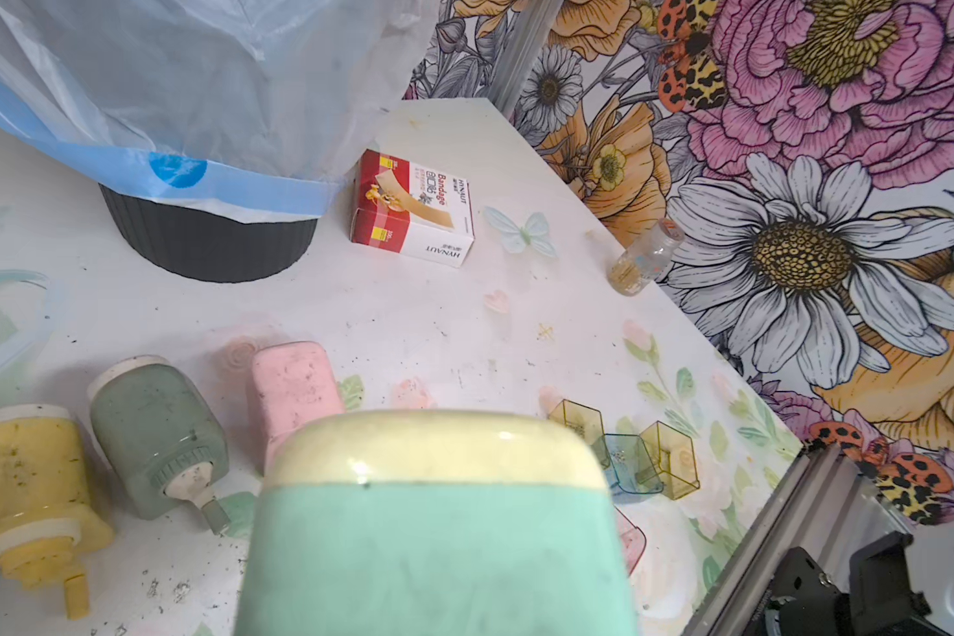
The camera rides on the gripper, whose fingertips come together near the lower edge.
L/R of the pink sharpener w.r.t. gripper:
Left.
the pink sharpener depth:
11.5 in.
